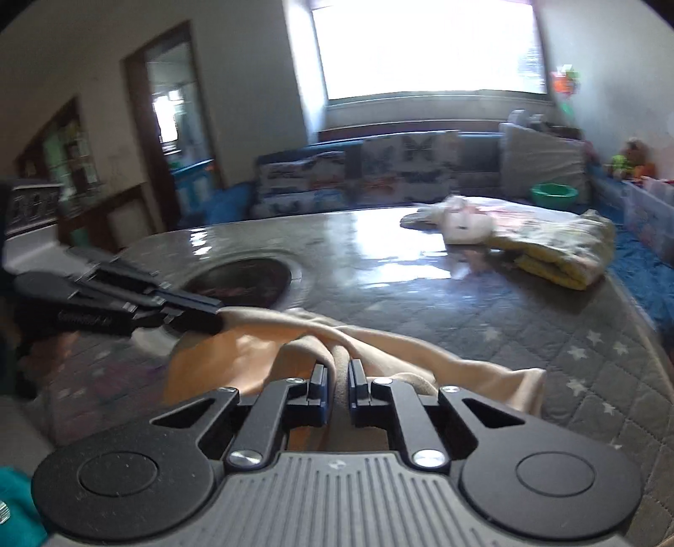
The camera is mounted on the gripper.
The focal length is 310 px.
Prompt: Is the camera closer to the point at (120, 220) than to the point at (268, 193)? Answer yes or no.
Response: No

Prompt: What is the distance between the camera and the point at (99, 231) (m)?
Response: 2.44

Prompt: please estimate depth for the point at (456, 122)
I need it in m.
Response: 2.02

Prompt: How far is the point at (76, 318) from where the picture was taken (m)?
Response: 0.13

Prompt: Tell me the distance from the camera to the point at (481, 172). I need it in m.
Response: 1.71

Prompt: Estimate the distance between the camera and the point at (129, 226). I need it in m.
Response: 2.71

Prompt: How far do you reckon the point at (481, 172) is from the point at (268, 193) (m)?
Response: 1.37

